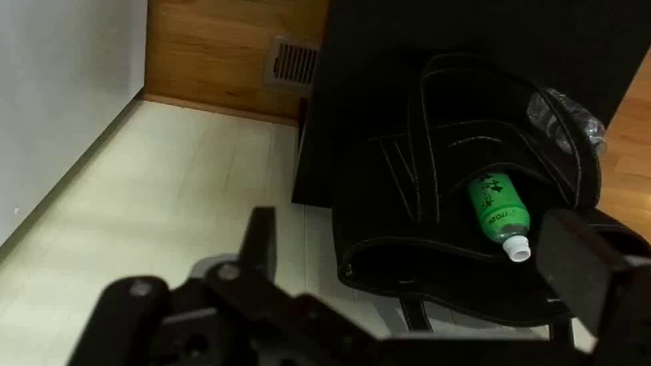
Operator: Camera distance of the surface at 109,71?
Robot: 103.1 centimetres.
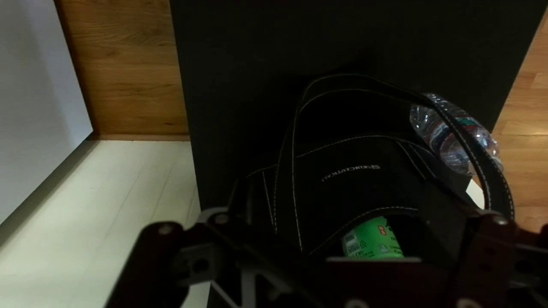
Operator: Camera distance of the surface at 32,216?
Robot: 72.7 centimetres.
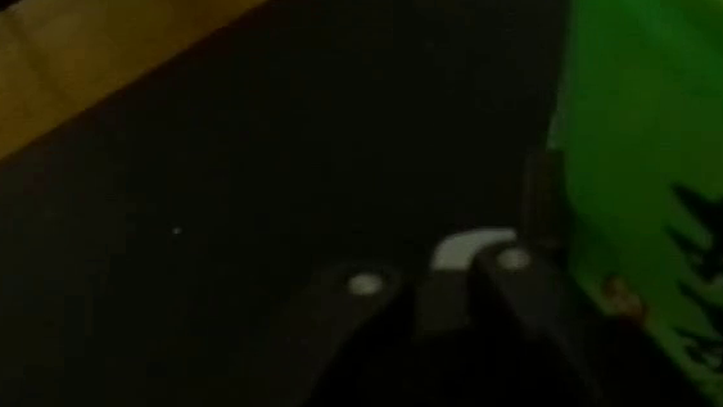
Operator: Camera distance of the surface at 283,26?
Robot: 25.0 centimetres.
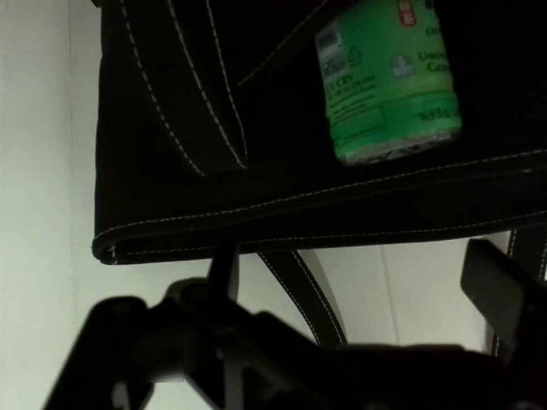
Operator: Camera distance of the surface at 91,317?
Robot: 10.3 centimetres.
